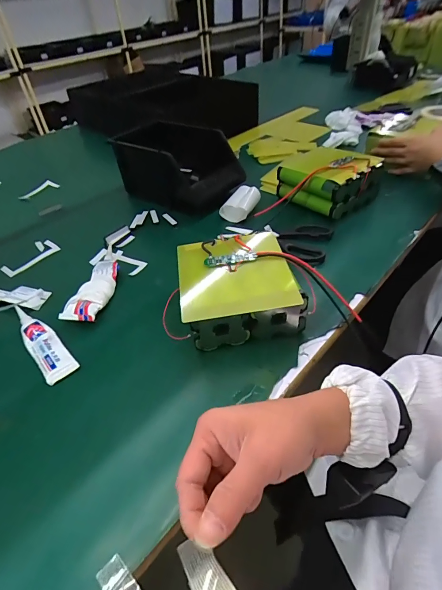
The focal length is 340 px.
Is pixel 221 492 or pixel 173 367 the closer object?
pixel 221 492

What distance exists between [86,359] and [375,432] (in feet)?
1.068

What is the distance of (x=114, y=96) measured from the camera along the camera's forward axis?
91.3 centimetres

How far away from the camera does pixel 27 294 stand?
0.521 meters

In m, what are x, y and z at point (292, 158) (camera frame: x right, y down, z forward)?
(0.172, -0.327, 0.817)

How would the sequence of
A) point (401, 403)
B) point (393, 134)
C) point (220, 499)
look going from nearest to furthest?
point (220, 499) → point (401, 403) → point (393, 134)

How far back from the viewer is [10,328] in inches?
18.31

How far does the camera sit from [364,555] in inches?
15.00

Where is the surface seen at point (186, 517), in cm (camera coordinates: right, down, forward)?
(-2.3, 14.6, 22.3)

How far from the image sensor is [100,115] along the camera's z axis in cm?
103.2

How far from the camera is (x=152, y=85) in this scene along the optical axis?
1.193m

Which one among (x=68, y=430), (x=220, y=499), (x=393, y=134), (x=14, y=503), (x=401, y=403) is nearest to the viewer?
(x=220, y=499)

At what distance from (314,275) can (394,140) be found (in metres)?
0.465

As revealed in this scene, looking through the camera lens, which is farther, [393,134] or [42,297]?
[393,134]

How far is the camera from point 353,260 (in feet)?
1.800

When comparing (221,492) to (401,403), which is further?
(401,403)

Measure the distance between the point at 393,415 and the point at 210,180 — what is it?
1.661 ft

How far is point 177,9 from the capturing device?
2.268 metres

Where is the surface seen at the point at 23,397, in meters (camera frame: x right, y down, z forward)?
(-0.228, 0.118, 0.392)

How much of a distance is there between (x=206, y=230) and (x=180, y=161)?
0.806 ft

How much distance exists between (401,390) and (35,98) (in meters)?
2.837

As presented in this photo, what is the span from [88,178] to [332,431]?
4.152 ft

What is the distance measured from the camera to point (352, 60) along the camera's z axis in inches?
49.83
